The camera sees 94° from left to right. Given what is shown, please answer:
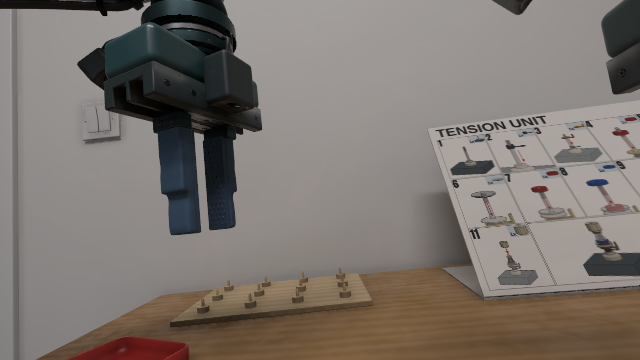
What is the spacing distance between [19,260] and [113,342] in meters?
0.549

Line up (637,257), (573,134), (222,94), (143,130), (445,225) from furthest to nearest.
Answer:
(143,130), (445,225), (573,134), (637,257), (222,94)

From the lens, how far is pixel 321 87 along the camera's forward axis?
67.9 cm

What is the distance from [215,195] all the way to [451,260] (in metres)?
0.554

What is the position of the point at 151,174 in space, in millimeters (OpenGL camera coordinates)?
(-377, 12, -672)

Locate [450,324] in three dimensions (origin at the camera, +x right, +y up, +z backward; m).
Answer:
(0.141, -0.156, -0.324)

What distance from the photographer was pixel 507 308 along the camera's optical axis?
13.80 inches

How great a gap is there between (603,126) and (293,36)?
616 millimetres

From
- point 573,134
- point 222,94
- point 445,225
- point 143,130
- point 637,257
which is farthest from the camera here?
point 143,130

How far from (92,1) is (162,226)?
0.515 m

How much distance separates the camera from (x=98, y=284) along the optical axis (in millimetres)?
652

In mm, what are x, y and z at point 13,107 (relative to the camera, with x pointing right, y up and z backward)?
(-702, 166, -688)

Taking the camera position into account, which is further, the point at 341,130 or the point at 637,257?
the point at 341,130

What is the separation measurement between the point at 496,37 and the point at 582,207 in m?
0.438

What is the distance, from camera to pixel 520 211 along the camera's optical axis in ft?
1.440

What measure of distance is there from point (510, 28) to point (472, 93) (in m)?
0.176

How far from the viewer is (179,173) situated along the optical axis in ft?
0.662

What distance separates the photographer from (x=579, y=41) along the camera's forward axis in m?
0.670

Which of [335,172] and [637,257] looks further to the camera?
[335,172]

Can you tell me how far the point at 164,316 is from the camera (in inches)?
18.37

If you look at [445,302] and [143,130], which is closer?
[445,302]

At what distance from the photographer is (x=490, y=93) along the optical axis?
0.665 m

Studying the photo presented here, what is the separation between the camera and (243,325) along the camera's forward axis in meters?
0.389
